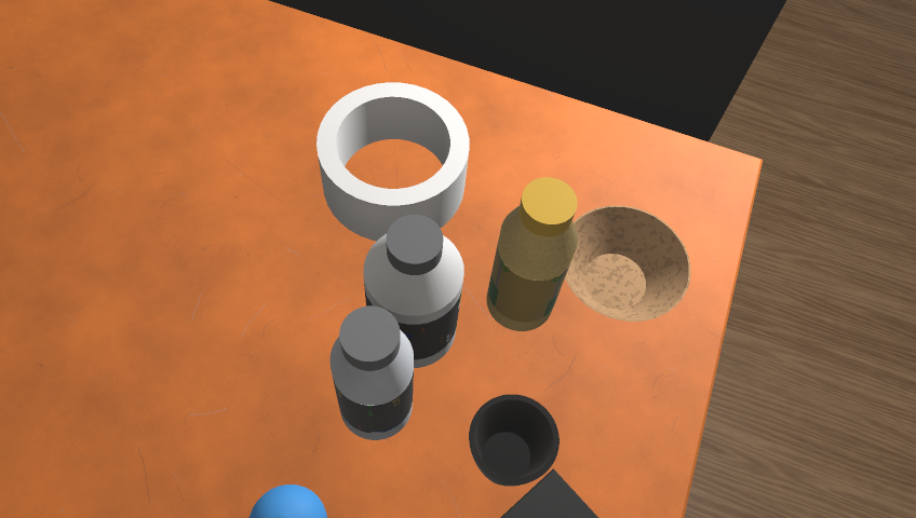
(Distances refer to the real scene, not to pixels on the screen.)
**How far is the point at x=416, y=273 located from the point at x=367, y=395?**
68 mm

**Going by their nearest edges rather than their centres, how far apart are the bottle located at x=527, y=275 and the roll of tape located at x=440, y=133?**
54 mm

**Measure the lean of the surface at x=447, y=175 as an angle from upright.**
90°

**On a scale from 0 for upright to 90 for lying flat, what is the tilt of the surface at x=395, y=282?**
34°

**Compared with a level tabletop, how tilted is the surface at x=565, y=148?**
0°

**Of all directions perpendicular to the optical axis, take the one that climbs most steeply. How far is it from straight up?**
61°

